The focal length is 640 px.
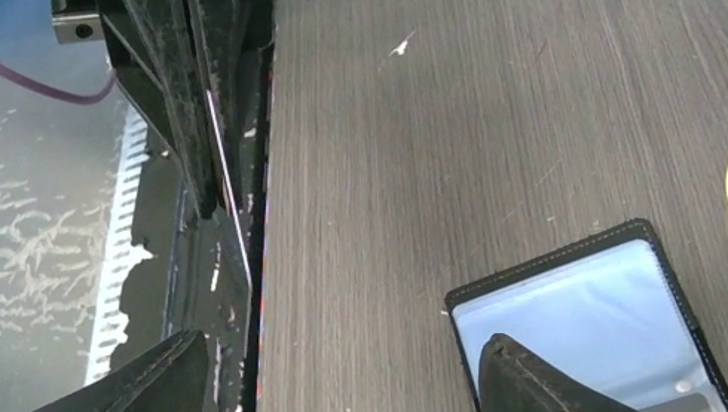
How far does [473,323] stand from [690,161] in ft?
0.426

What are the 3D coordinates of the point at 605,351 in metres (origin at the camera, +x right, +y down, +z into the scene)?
(0.106, 0.064, 0.280)

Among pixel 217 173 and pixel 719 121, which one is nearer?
pixel 217 173

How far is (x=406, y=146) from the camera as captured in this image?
1.291ft

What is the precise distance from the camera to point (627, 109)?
1.123ft

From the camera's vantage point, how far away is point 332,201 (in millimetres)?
398

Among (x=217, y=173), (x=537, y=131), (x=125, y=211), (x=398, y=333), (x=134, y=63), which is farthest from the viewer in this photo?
(x=125, y=211)

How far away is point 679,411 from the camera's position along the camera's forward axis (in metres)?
0.253

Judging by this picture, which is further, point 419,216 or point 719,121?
point 419,216

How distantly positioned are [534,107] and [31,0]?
58.3 cm

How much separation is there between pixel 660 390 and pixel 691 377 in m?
0.014

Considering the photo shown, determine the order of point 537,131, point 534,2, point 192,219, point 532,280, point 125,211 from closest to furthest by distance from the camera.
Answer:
point 532,280, point 537,131, point 534,2, point 192,219, point 125,211

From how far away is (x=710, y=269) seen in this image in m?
0.286

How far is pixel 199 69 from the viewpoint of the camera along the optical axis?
0.190 m

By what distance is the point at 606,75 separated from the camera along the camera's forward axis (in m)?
0.357

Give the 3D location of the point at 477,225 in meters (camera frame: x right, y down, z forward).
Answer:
(0.061, 0.011, 0.347)

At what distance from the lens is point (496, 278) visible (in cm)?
32.3

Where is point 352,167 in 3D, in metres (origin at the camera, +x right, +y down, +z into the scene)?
(-0.007, -0.023, 0.404)

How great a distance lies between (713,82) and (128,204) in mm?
383

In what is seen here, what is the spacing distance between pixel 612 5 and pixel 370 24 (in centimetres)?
15.9

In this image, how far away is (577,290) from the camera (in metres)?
0.297

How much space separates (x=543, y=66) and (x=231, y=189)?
0.243m

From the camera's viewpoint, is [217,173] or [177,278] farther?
[177,278]
